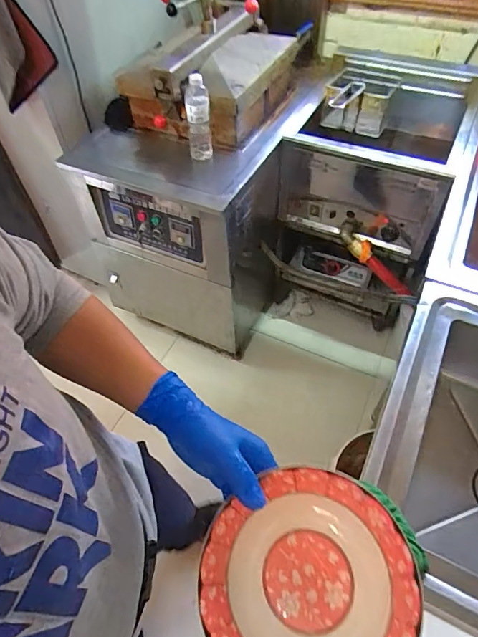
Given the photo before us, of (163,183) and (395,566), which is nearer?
(395,566)

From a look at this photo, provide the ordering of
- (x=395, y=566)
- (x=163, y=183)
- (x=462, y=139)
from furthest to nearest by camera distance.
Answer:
1. (x=462, y=139)
2. (x=163, y=183)
3. (x=395, y=566)

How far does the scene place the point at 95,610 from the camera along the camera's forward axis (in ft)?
1.103

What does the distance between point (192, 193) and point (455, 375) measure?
0.821 m

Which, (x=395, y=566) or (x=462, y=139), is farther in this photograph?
(x=462, y=139)

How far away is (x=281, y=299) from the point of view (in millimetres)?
1881

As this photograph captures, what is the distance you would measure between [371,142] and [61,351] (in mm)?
1290

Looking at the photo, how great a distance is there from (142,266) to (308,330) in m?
0.809

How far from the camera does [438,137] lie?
1562mm

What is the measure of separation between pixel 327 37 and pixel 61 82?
1072 millimetres

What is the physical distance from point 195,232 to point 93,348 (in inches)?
34.54

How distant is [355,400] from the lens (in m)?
1.706

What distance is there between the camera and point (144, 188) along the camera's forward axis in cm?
119.2

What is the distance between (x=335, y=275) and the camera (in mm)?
1825

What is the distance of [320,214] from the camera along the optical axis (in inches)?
59.23

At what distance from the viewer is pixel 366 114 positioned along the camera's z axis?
1.321 m

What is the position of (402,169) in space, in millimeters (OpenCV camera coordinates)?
(478, -437, 1225)

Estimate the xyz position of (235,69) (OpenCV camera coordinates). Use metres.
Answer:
(-0.011, -0.711, 1.179)

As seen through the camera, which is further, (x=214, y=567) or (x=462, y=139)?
(x=462, y=139)

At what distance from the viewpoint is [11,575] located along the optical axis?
0.251 metres

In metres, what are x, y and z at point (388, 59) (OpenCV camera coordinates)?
(0.509, -0.888, 1.420)

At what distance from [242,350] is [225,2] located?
1.273 m

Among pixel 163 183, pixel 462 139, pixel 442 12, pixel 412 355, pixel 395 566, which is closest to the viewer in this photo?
pixel 395 566
